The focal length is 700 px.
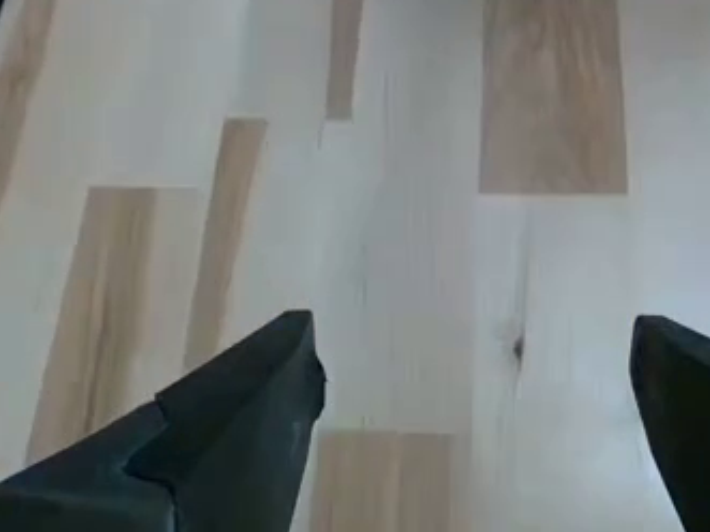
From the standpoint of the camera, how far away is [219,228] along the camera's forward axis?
0.752ft

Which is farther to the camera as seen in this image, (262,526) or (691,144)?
(691,144)

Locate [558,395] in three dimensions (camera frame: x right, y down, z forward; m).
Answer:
(0.058, 0.036, 0.195)

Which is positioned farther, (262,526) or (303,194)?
(303,194)

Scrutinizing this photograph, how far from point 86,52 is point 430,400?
177mm

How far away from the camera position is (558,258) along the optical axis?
0.21 m

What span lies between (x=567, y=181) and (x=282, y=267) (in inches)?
3.67

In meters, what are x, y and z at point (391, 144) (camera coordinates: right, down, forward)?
(0.012, -0.040, 0.228)

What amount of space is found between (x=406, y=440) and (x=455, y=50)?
130 millimetres

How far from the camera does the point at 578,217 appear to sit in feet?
0.69

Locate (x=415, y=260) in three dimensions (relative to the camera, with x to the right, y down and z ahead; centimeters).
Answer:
(1.9, -0.2, 21.4)

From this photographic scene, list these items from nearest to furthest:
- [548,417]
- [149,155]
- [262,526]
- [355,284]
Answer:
[262,526] < [548,417] < [355,284] < [149,155]

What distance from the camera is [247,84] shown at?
244 mm

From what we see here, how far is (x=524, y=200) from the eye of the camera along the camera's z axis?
21.4cm

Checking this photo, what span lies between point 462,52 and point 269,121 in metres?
0.07

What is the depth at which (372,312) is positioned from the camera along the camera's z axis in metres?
0.21

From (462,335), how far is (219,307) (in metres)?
0.07

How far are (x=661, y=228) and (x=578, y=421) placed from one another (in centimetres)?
6.3

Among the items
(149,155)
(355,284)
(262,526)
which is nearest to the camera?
(262,526)

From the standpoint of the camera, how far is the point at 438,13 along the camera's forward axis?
240 mm

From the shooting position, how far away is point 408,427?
200mm

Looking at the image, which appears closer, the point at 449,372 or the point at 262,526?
the point at 262,526

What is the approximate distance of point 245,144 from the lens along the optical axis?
0.24 meters
